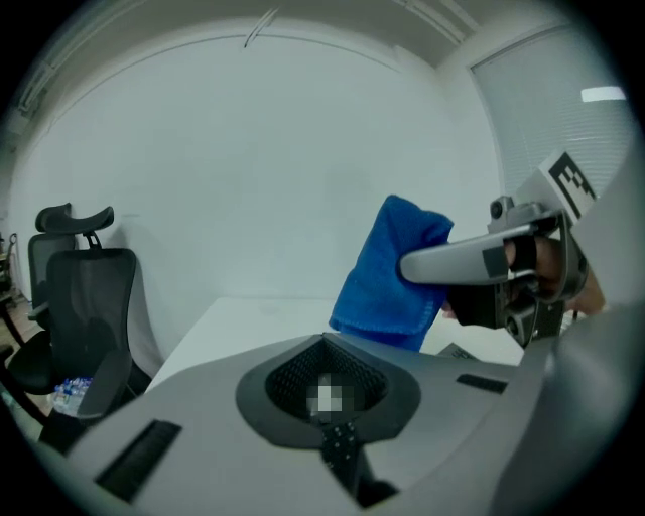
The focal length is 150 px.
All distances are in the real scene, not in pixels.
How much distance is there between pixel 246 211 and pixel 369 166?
513 mm

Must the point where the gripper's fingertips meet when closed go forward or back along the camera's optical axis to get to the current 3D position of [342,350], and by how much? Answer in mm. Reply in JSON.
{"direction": "back", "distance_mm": 28}

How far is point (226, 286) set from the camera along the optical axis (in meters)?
0.505

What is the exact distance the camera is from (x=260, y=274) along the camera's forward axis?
0.530m

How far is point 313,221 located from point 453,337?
2.013 ft

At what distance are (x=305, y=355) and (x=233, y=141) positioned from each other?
2.213 ft

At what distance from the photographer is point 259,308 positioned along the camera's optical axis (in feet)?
1.554

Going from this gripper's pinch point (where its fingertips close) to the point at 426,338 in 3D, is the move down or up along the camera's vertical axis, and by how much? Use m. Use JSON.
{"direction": "down", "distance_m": 0.183}

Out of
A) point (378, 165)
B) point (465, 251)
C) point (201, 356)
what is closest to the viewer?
point (465, 251)

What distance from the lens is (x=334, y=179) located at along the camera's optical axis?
540 mm

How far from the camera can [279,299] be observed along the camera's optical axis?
553 millimetres

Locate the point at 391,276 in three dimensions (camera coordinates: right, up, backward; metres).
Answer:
(0.054, -0.015, -0.113)

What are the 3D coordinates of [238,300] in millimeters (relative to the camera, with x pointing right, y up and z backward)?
(-307, -156, -500)

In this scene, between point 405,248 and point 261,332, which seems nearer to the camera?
point 405,248

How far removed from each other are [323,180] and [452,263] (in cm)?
54.1

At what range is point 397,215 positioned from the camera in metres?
0.110

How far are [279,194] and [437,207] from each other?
31.15 inches

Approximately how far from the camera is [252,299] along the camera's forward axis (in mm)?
525

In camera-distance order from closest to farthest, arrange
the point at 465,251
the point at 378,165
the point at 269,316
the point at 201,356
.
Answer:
the point at 465,251, the point at 201,356, the point at 269,316, the point at 378,165

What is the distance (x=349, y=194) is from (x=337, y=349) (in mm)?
573

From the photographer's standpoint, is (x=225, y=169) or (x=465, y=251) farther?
(x=225, y=169)

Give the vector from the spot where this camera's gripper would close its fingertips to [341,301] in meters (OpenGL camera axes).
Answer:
(0.008, 0.014, -0.022)

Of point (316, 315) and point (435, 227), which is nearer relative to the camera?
point (435, 227)

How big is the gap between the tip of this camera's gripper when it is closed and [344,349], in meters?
0.029

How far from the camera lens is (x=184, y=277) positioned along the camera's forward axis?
0.458m

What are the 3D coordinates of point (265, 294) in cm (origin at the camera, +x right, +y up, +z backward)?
(-21.7, -13.9, -54.5)

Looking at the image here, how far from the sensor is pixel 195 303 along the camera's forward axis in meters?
0.480
